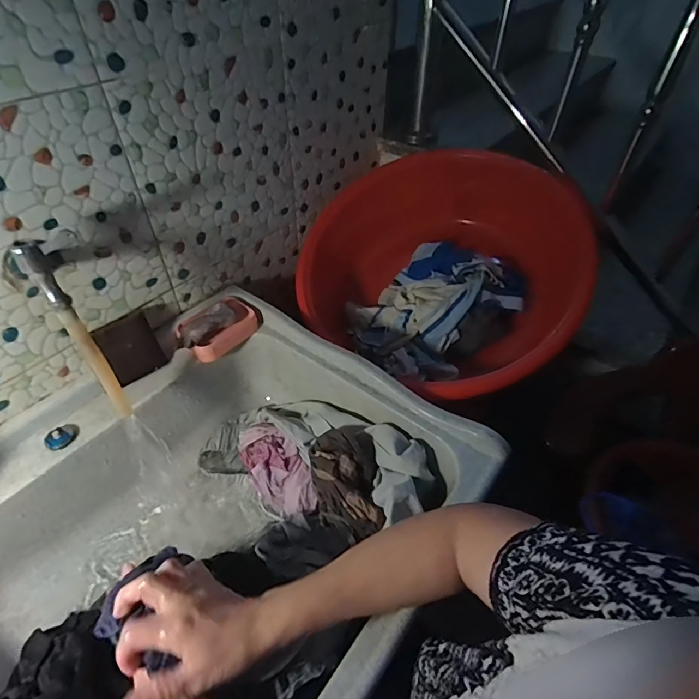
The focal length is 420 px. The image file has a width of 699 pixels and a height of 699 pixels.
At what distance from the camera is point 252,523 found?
2.260ft

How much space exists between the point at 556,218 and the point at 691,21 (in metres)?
0.32

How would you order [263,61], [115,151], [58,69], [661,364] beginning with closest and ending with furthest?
[58,69]
[115,151]
[263,61]
[661,364]

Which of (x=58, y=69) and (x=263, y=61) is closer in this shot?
(x=58, y=69)

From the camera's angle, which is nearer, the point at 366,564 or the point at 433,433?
the point at 366,564

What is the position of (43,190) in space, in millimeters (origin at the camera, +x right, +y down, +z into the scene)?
(-361, -187, 500)

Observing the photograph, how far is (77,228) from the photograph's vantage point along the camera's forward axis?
1.809ft

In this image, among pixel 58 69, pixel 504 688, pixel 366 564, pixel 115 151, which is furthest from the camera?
pixel 115 151

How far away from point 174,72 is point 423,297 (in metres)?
0.54

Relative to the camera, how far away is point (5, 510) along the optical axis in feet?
1.80

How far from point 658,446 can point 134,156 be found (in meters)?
1.14

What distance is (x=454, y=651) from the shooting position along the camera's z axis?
372mm

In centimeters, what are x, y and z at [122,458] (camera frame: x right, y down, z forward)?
(-34.9, 16.7, 65.2)

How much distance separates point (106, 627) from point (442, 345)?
0.64 meters

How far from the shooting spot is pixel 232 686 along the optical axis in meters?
0.43

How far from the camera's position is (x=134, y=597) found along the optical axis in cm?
39.7

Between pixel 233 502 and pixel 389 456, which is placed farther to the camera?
pixel 233 502

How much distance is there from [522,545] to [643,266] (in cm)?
73.2

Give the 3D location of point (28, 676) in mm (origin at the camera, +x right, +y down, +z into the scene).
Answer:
(-344, 350, 454)

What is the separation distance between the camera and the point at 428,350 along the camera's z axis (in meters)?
0.81

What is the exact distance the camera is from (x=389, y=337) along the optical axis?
2.795 feet

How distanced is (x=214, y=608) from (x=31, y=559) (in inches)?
15.30

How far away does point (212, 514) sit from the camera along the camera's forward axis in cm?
69.5
